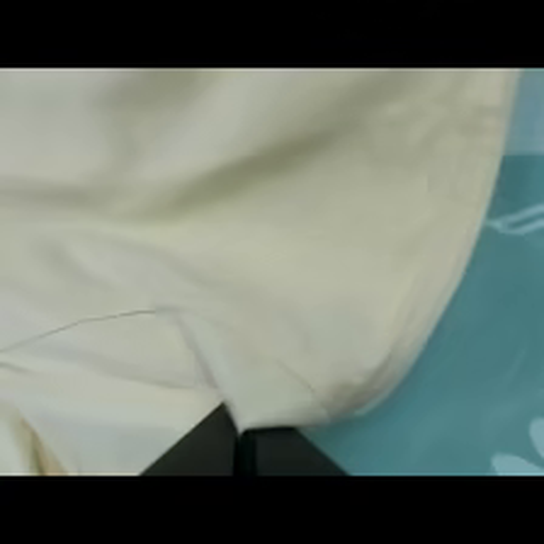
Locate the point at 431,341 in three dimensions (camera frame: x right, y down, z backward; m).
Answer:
(0.070, 0.013, -0.199)

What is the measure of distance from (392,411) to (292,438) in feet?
0.248

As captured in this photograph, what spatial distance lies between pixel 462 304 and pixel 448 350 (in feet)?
0.060

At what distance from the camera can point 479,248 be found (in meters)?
0.182

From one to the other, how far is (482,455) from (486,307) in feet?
0.194

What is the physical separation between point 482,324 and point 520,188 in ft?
0.154

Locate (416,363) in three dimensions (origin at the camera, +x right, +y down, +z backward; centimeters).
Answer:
(6.6, 2.2, -20.4)

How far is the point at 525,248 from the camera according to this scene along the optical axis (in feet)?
0.574

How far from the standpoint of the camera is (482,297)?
0.611ft

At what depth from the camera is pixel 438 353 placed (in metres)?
0.200

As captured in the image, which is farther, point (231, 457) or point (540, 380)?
point (540, 380)

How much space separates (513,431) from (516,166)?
93 millimetres

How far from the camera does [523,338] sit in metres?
0.186

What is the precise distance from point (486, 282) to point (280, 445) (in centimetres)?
9.1

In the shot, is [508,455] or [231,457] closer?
[231,457]

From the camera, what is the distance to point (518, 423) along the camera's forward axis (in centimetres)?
19.8

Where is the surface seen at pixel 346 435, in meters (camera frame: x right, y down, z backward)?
(0.045, 0.054, -0.226)

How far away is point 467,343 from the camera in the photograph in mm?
194

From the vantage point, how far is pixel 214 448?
0.147m

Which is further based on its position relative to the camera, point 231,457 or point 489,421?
point 489,421

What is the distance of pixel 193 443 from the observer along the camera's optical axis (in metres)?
0.150
